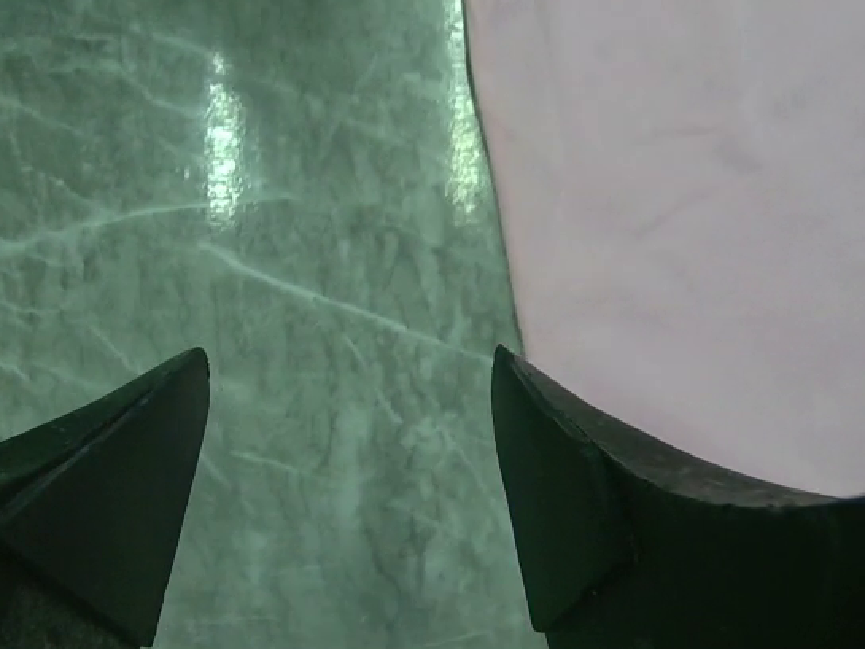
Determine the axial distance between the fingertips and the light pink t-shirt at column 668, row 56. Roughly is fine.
18 centimetres

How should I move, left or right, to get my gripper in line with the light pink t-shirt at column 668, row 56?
right

